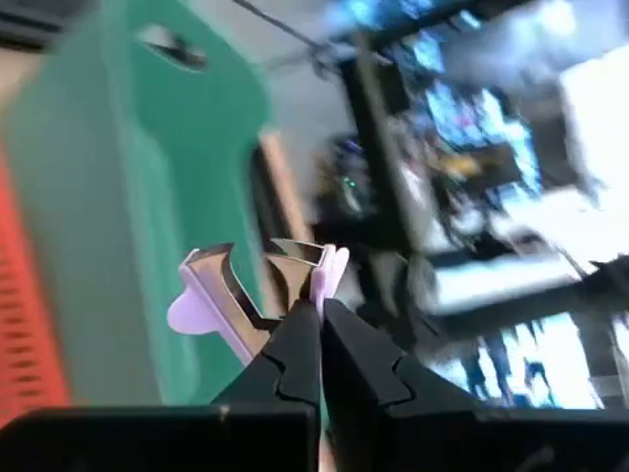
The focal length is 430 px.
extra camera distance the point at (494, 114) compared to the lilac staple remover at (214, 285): 317.4cm
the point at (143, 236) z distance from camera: 17.4cm
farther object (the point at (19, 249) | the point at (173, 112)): the point at (173, 112)
